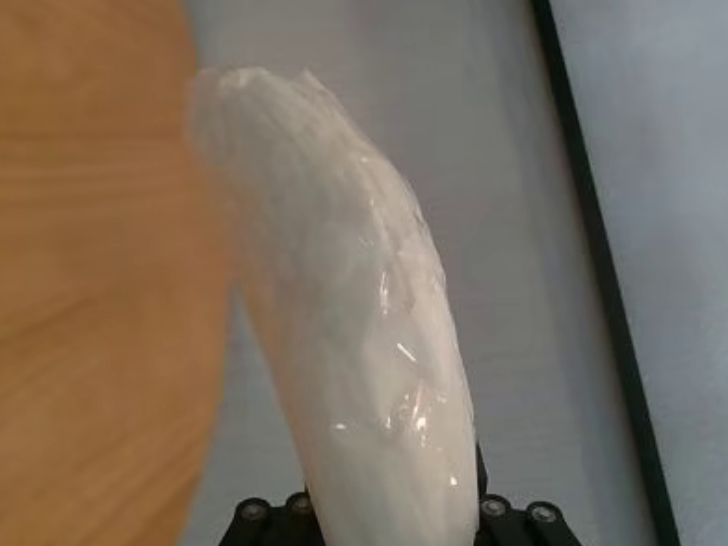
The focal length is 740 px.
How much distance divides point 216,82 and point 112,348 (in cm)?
23.3

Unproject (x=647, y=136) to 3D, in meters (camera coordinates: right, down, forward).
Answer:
(0.170, -0.082, 0.442)

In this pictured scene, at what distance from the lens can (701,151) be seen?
433mm

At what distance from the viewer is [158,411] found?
389 mm

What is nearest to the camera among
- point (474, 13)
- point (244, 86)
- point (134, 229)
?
point (244, 86)

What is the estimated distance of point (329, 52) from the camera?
52.4 cm

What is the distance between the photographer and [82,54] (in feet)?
1.28

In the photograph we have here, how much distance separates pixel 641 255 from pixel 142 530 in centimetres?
31.4

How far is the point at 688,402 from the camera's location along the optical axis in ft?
1.39

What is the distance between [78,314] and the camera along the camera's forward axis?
0.34 metres

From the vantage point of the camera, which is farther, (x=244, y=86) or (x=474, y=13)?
(x=474, y=13)

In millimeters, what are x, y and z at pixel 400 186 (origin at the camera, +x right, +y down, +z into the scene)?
(8, -19, 158)

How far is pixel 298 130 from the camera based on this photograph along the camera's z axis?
0.16 m

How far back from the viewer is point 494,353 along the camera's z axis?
18.66 inches

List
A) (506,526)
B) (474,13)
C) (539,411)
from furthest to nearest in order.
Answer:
1. (474,13)
2. (539,411)
3. (506,526)

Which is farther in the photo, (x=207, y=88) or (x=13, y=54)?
(x=13, y=54)

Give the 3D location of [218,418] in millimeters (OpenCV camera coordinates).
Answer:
(-104, 104, 521)

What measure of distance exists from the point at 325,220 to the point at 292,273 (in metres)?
0.01

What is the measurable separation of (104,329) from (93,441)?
56 mm

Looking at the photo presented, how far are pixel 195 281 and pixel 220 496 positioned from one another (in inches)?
6.33

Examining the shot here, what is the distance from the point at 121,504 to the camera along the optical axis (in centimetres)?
34.2

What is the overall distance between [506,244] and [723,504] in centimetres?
19.4

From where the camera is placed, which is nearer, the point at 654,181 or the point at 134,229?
the point at 134,229
